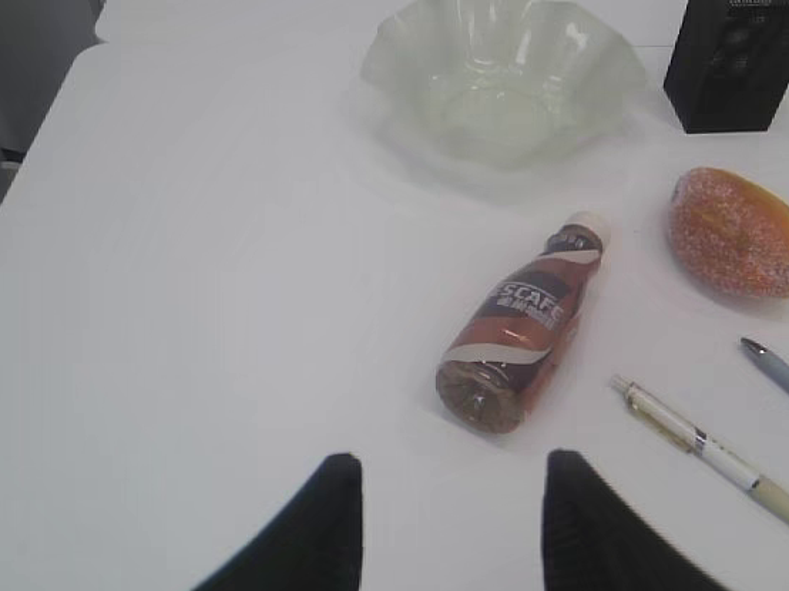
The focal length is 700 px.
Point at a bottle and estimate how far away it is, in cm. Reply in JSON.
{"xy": [526, 322], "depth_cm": 38.7}
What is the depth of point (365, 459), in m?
0.399
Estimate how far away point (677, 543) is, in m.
0.374
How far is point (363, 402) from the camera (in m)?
0.423
